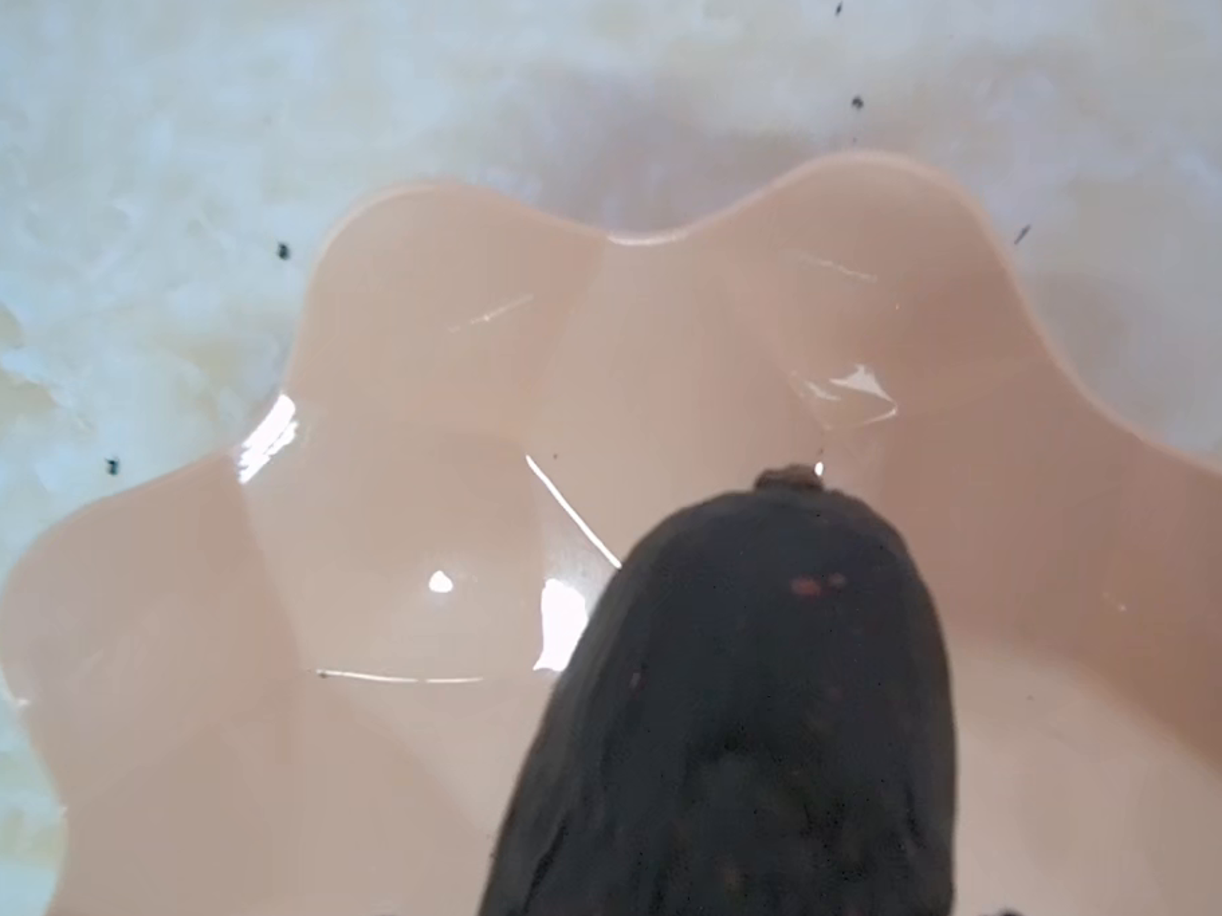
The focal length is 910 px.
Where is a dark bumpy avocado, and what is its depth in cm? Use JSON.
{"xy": [708, 876], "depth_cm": 8.0}
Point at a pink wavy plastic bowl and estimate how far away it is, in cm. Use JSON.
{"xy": [1215, 651], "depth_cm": 15.3}
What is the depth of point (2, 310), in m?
0.266
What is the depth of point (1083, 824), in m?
0.173
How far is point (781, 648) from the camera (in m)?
0.096
